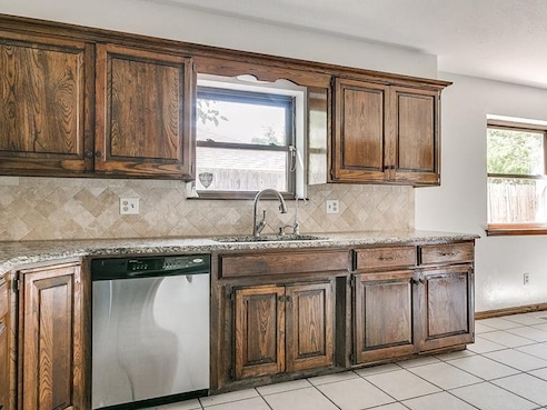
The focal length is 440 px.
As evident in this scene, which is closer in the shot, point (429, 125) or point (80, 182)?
point (80, 182)

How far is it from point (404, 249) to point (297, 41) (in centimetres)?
175

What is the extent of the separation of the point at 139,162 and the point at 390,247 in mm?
1752

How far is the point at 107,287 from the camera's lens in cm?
241

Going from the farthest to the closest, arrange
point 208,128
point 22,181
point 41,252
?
point 208,128, point 22,181, point 41,252

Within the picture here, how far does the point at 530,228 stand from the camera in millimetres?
4753

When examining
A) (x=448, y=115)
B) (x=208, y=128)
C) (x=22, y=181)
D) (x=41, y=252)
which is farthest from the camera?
(x=448, y=115)

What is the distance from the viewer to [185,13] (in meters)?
3.09

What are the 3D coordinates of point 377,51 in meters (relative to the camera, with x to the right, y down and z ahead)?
(0.87, -1.28, 3.64)

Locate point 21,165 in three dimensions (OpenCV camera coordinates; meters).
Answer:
(-1.37, -0.22, 2.53)

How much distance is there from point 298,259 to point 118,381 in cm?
121

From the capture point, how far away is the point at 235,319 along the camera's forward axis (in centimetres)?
268

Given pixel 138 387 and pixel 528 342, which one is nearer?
pixel 138 387

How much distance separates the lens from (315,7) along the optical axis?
2980mm

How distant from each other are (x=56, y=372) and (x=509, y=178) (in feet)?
14.9

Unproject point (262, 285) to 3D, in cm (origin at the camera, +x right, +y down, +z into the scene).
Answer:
(-6, 49, 274)

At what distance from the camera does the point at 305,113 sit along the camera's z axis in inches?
140

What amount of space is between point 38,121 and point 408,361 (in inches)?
112

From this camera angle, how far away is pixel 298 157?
3595 millimetres

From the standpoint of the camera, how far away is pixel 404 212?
3.87m

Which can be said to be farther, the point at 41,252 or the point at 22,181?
the point at 22,181

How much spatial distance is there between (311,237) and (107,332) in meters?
1.50

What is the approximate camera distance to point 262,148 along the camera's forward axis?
11.7 feet
